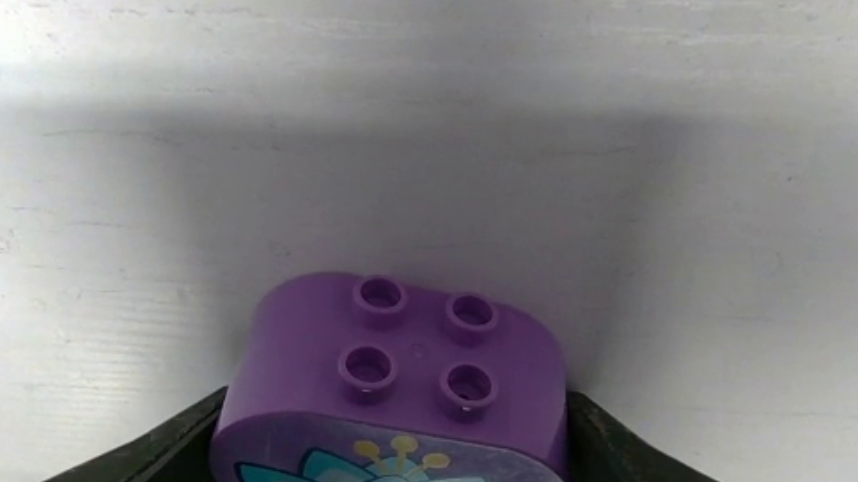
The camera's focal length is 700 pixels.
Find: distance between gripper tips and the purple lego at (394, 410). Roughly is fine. Around 4 cm to the purple lego at (394, 410).
